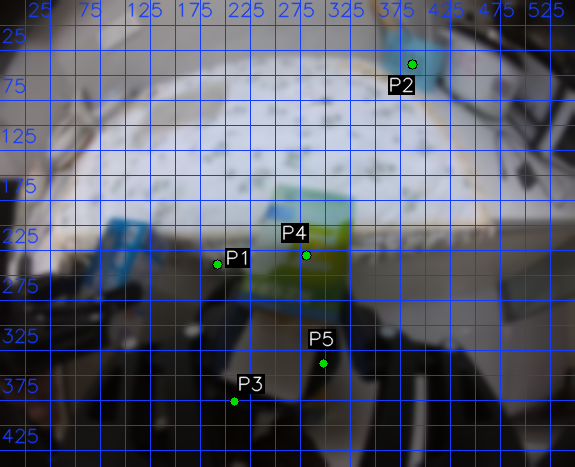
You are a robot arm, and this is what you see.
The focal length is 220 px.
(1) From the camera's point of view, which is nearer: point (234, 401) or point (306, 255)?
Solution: point (306, 255)
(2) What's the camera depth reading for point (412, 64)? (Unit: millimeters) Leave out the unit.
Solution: 360
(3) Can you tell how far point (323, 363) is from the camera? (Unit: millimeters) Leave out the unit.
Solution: 377
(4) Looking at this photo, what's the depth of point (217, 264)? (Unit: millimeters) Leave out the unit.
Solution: 334
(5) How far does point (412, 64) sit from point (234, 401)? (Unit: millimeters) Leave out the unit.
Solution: 829
